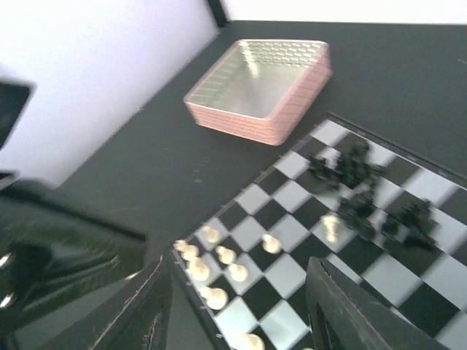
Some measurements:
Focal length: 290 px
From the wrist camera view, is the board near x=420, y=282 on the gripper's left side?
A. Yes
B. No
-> B. No
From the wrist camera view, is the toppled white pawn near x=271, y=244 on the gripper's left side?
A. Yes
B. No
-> B. No
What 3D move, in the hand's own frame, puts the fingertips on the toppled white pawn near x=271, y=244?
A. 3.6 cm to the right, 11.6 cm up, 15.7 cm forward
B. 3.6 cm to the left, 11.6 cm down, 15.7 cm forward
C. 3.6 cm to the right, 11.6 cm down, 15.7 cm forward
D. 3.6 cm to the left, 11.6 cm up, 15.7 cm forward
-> C. 3.6 cm to the right, 11.6 cm down, 15.7 cm forward
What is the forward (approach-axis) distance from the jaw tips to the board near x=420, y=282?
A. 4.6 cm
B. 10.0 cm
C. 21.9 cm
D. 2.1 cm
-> B. 10.0 cm
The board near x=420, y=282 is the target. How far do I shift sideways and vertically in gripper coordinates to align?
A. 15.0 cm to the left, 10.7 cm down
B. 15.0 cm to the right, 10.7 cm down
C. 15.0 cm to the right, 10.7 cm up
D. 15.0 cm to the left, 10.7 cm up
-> B. 15.0 cm to the right, 10.7 cm down
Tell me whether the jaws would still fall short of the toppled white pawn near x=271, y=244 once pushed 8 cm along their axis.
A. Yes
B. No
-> A. Yes
